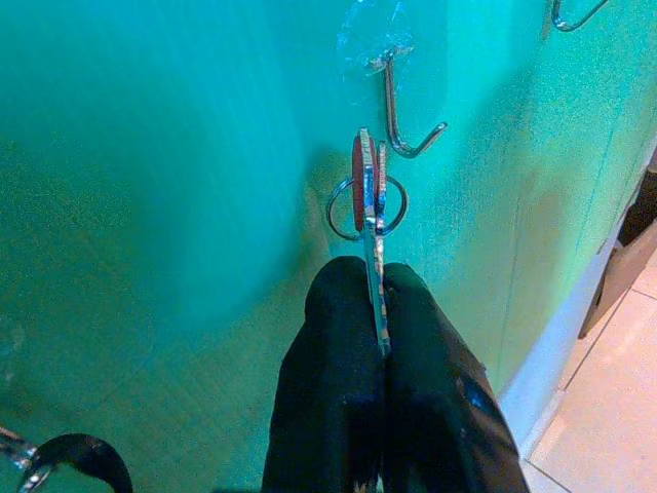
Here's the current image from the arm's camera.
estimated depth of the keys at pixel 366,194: 8 centimetres
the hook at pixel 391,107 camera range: 10 centimetres
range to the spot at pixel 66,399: 8 centimetres
